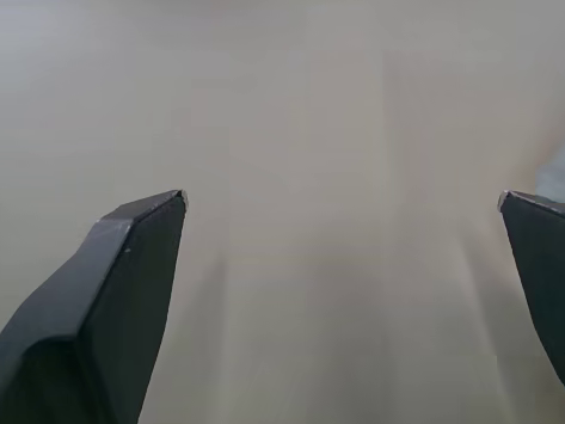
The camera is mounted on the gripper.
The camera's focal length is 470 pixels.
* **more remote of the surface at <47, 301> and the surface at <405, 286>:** The surface at <405, 286>.
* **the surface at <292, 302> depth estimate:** 4.7 inches.
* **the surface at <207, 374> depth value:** 4.2 inches.
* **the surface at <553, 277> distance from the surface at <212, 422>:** 2.9 inches.
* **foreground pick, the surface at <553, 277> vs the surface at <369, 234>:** The surface at <553, 277>.
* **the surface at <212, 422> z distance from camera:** 3.9 inches.
